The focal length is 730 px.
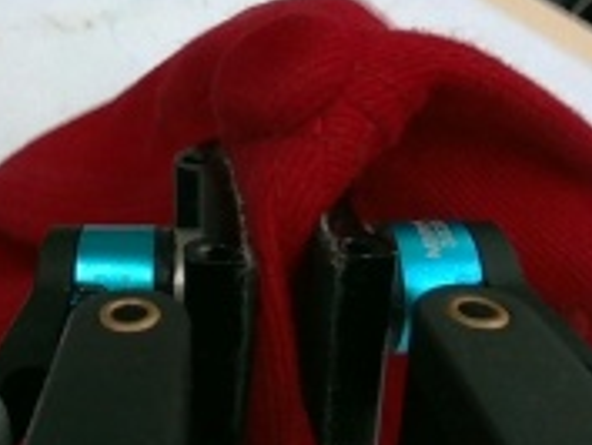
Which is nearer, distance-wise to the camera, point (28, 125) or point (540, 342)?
point (540, 342)

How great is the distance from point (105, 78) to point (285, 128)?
0.25 metres

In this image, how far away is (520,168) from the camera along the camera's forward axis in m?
0.11

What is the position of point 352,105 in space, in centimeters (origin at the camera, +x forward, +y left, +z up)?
(9.6, -0.7, 1.5)

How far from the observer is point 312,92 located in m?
0.09

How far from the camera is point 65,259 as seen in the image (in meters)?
0.08

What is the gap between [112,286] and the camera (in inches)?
3.15

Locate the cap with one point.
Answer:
(406, 122)

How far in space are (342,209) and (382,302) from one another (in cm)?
1.5

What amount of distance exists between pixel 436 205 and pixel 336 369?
3.6 centimetres

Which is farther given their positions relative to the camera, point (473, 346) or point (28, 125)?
point (28, 125)

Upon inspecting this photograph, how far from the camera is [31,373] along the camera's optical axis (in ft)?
0.22

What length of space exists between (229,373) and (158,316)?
0.057ft

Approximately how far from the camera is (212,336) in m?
0.08

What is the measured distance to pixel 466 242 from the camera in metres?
0.09

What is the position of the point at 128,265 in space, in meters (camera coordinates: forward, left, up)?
(0.081, 0.019, -0.005)

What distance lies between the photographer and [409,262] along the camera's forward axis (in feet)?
0.28

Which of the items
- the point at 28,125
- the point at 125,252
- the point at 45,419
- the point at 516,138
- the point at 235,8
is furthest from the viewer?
the point at 235,8
